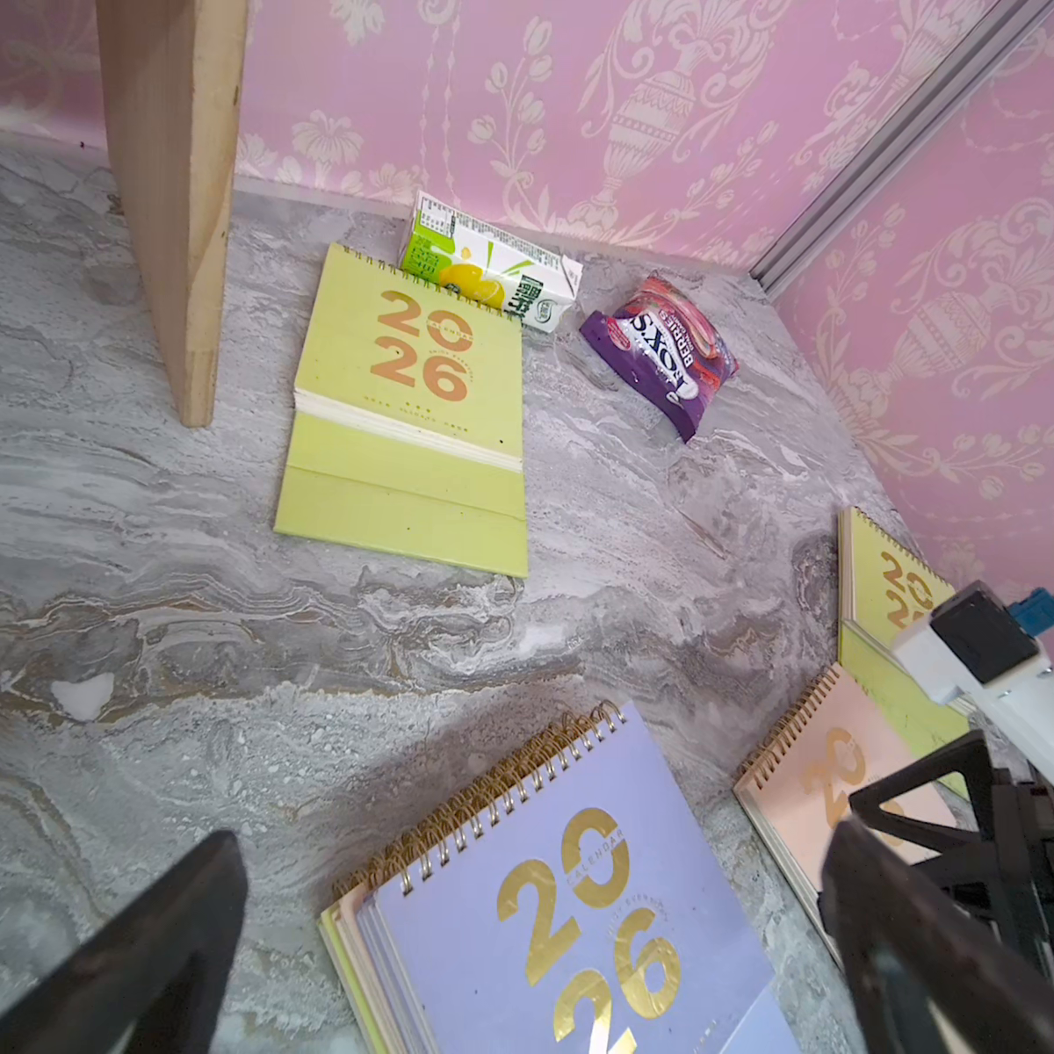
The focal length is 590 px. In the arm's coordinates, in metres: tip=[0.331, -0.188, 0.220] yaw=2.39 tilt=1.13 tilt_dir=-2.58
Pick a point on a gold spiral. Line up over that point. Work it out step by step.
Gold spiral: at (483, 806)
Spot straight below the gripper: (303, 909)
Offset right in the image: about 0.058 m
Offset up in the image: about 0.034 m
Image right, in the arm's axes = (cos(yaw), sin(yaw)) = (cos(2.39), sin(2.39)) = (-0.731, 0.683)
Image up, in the arm's axes = (-sin(yaw), cos(yaw)) = (-0.683, -0.731)
Move = offset right * image right + offset up * image up = 0.058 * (-0.731, 0.683) + 0.034 * (-0.683, -0.731) = (-0.066, 0.015) m
New position = tip + move = (0.331, -0.188) + (-0.066, 0.015) = (0.265, -0.173) m
Length of the move = sqrt((-0.066)^2 + 0.015^2) = 0.068 m
Already lined up (within 0.02 m)? 0.068 >= 0.02, so no
